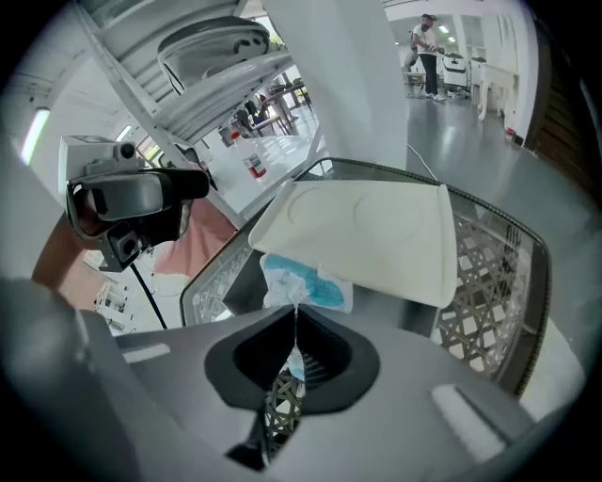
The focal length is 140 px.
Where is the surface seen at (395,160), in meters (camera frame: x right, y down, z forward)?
(0.352, -0.283, 0.431)

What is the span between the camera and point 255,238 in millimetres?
210

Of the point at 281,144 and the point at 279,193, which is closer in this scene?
the point at 279,193

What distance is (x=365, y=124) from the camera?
0.300 m

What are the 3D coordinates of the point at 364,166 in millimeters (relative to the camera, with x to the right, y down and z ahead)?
(166, -182, 326)

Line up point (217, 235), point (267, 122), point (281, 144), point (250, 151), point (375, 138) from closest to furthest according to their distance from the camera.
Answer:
point (375, 138) < point (250, 151) < point (281, 144) < point (217, 235) < point (267, 122)

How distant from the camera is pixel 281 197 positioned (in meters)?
0.241

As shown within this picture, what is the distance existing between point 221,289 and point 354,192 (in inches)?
13.72

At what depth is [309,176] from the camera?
404 mm

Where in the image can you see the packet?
(303,281)

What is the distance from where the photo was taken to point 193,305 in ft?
1.013

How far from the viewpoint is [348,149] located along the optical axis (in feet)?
1.356

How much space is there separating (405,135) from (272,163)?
61.5cm

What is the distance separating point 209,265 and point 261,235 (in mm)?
233

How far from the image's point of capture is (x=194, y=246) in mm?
878

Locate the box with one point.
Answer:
[367,234]

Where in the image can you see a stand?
(218, 98)

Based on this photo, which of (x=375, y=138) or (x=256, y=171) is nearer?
(x=375, y=138)

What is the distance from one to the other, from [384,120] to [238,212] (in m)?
0.586

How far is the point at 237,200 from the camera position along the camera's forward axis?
1.983 ft
